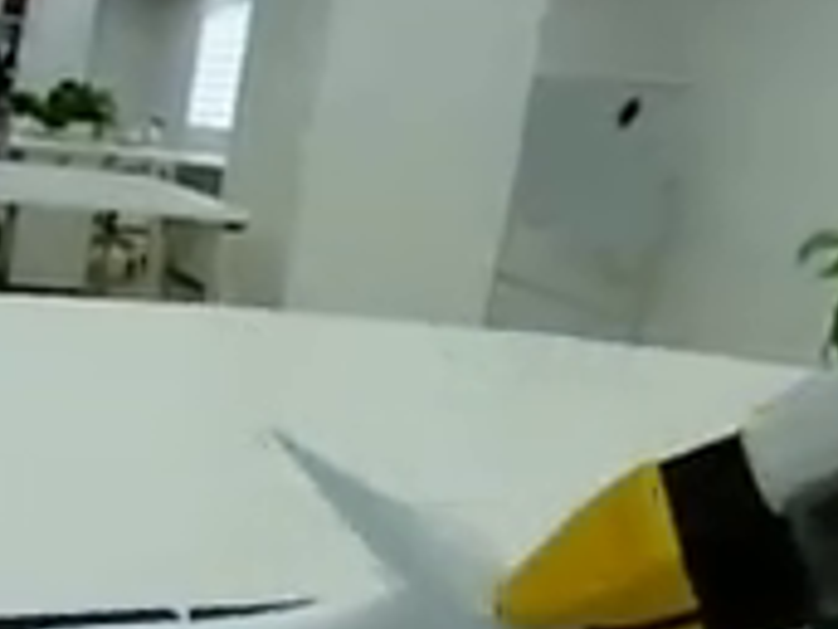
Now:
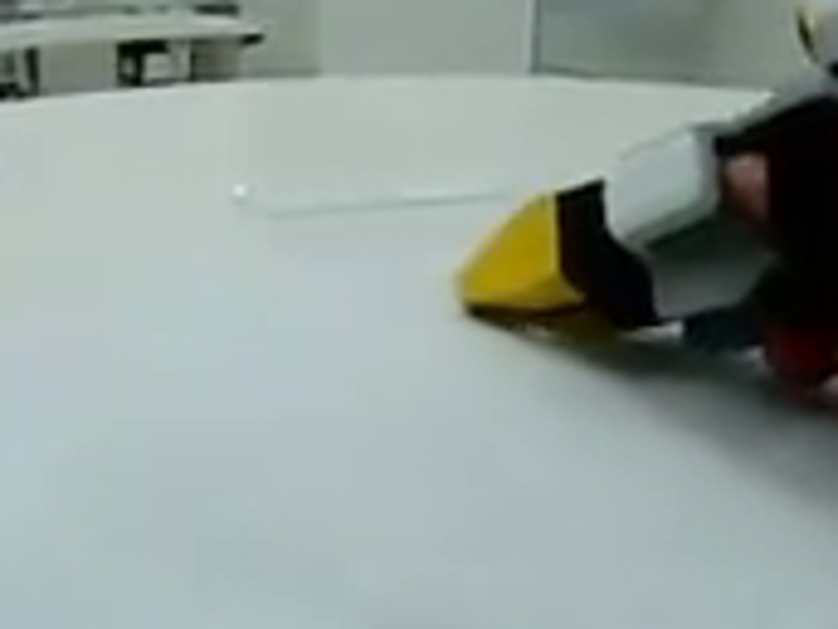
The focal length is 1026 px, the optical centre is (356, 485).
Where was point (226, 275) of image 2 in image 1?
[263, 583]
